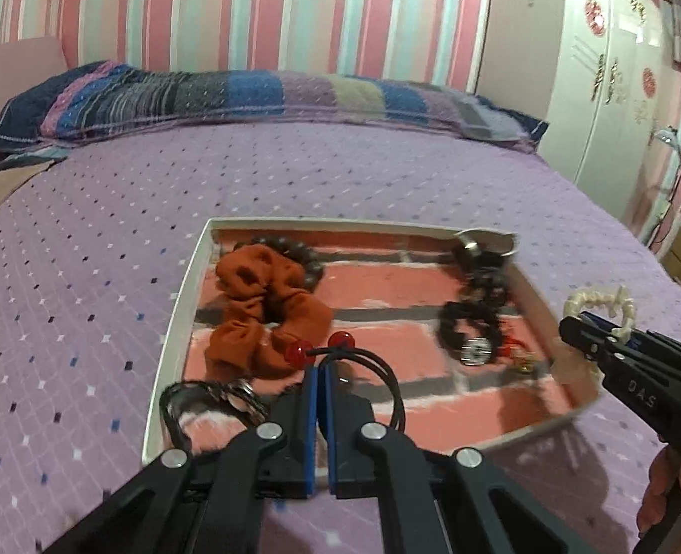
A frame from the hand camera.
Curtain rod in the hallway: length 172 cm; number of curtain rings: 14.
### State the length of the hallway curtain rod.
172 cm

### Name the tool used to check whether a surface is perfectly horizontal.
A spirit level

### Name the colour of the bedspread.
The bedspread is purple with small dots.

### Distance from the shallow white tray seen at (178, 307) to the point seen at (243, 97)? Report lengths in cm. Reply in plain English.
~79.7cm

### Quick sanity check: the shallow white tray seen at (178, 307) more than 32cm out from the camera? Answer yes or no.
no

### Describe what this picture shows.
A shallow tray of hair ties and bracelets sits on a bed, with black gripper jaws in front of it and a second black gripper at the right.

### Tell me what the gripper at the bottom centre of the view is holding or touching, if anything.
It is holding a thin black hair tie with red beads.

